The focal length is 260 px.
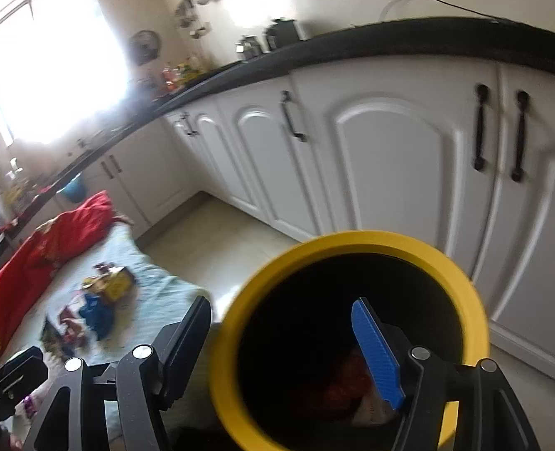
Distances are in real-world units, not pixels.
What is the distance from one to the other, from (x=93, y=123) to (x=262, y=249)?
65.01 inches

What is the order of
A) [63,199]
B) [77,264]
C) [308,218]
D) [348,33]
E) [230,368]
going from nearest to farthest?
1. [230,368]
2. [348,33]
3. [77,264]
4. [308,218]
5. [63,199]

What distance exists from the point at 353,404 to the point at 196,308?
0.348 meters

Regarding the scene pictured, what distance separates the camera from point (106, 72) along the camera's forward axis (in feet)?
4.554

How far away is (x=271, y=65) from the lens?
1.483 ft

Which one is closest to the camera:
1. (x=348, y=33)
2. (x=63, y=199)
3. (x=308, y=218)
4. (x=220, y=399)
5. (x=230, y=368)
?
(x=220, y=399)

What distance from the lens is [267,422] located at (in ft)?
0.660

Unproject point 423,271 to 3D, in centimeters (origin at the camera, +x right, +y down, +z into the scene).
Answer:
(15.8, 4.8, 24.0)

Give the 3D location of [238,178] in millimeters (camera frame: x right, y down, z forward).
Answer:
(-160, -192, 1024)

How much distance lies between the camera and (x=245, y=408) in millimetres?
189

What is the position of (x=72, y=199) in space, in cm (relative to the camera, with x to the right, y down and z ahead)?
(-117.5, -16.5, 110.8)

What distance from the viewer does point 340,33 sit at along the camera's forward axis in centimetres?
29.6

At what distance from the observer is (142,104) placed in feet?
5.274

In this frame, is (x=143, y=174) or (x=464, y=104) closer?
(x=464, y=104)

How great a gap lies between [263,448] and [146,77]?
2.201 meters

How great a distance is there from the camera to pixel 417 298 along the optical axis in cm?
26.0

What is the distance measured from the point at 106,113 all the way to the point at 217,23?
1.058 meters

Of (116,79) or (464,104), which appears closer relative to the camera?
(464,104)

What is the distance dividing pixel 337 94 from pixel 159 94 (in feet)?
5.873

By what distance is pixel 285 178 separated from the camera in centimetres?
74.8

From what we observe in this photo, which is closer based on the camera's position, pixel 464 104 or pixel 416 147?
pixel 464 104

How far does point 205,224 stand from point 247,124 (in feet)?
2.966

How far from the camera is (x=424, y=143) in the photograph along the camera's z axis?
333 mm
